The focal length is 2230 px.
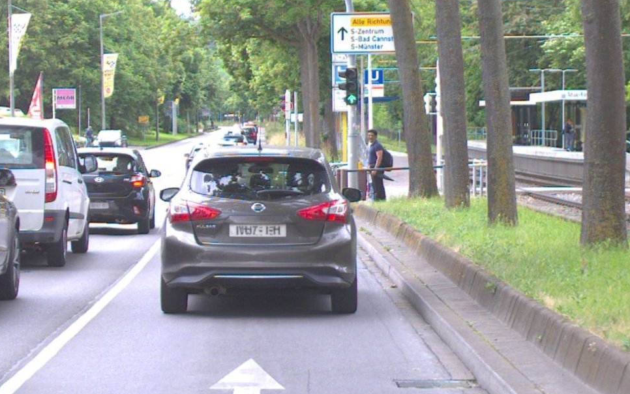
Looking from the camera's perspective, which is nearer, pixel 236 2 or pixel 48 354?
pixel 48 354

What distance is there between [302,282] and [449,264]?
6.28 m

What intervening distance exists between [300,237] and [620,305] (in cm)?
479

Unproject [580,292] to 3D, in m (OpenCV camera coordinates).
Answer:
(2.01, 0.72, 16.91)

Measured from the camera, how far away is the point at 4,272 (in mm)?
19811

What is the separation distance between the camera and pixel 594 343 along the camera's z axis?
13.4 m

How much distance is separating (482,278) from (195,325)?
3411 millimetres

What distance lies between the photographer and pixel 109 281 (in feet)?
82.7

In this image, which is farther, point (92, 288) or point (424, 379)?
point (92, 288)

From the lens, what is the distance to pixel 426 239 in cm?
3010

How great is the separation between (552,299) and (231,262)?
341 centimetres

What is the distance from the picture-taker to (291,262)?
1890 cm

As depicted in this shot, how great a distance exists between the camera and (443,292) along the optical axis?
21374mm

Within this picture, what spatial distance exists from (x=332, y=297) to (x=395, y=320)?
23.0 inches

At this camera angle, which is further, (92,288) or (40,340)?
(92,288)

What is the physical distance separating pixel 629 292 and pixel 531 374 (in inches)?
105

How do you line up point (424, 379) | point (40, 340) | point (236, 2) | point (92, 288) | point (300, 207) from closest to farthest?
1. point (424, 379)
2. point (40, 340)
3. point (300, 207)
4. point (92, 288)
5. point (236, 2)

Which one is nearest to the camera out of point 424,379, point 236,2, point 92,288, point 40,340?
point 424,379

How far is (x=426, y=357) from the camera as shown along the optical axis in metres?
16.2

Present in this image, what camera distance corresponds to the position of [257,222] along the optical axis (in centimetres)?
1899

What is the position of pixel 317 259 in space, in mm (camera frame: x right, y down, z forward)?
(24, 529, 18885)

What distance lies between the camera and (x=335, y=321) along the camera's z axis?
1932cm

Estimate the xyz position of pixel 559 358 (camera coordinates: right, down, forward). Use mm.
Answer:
(1591, 1043, 14565)
